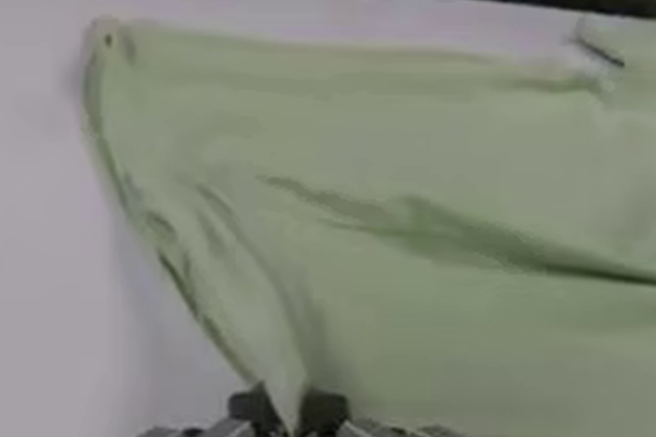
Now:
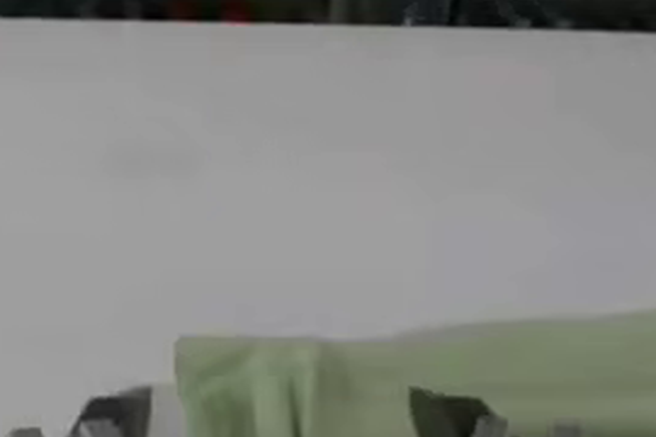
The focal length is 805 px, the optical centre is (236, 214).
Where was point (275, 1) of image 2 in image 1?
out of view
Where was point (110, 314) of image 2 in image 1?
out of view
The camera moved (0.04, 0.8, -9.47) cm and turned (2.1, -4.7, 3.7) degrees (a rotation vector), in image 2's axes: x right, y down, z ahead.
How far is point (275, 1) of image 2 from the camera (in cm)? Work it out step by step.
Match in image 1: out of view, so can't triangulate
Estimated depth ≈ 127.8 cm
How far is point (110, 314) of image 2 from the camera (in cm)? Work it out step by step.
Match in image 1: out of view, so can't triangulate
Estimated depth ≈ 34.0 cm
